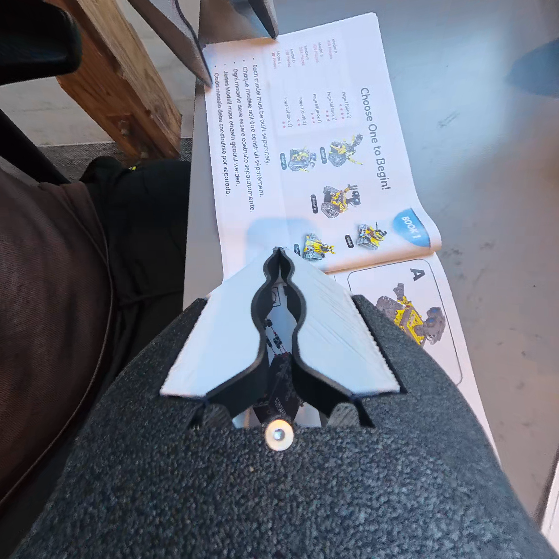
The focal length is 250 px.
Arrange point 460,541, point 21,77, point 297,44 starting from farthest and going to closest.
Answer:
point 21,77 > point 297,44 > point 460,541

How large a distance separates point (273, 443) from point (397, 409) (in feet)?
0.103

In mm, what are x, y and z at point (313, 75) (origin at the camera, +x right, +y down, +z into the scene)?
(24, -145, 173)

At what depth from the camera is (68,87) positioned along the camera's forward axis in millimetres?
654

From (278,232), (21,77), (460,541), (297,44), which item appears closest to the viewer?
(460,541)

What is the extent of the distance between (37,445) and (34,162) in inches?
15.42

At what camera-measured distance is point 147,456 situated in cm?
4.9

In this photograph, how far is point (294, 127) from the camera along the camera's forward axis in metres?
0.168

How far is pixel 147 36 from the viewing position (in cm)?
104.1

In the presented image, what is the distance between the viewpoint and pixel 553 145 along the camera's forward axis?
0.155 metres

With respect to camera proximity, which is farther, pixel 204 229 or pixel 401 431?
pixel 204 229

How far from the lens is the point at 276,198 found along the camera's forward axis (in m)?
0.160

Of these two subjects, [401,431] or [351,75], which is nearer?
[401,431]

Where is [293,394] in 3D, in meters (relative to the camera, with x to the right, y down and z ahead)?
(0.007, 0.062, 0.136)

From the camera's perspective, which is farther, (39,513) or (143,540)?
(39,513)

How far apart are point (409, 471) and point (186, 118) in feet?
3.969

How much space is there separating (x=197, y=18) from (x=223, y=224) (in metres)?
1.317

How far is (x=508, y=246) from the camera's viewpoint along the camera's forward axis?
146 mm

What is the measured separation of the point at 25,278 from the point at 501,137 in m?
0.354

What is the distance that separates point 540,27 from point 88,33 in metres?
0.796

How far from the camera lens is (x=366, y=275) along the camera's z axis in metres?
0.146

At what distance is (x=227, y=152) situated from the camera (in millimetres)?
168

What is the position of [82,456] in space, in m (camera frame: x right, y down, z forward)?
(-0.041, 0.037, 0.052)
